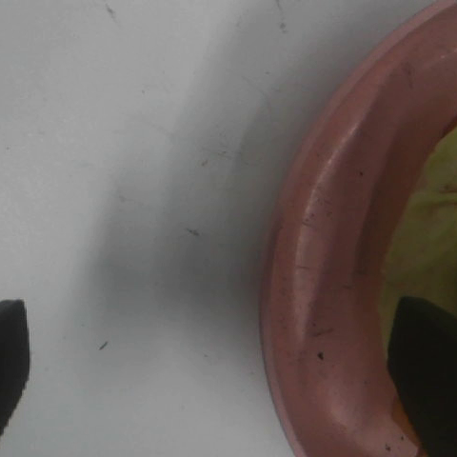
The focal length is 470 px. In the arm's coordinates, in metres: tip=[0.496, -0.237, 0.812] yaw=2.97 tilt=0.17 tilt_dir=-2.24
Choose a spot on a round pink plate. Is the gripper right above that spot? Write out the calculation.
Round pink plate: at (353, 176)
Going straight down, the gripper lands at: (194, 261)
Error right in the image: about 0.058 m
Error up in the image: about 0.031 m
Image right, in the arm's axes = (cos(yaw), sin(yaw)) = (cos(2.97), sin(2.97)) = (-0.985, 0.171)
Image up, in the arm's axes = (-sin(yaw), cos(yaw)) = (-0.171, -0.985)
Move = error right * image right + error up * image up = 0.058 * (-0.985, 0.171) + 0.031 * (-0.171, -0.985) = (-0.062, -0.021) m
Goal = tip + move = (0.496, -0.237) + (-0.062, -0.021) = (0.434, -0.258) m
Length of the move = sqrt((-0.062)^2 + (-0.021)^2) = 0.065 m
Lined up (within 0.02 m)? 0.065 >= 0.02, so no
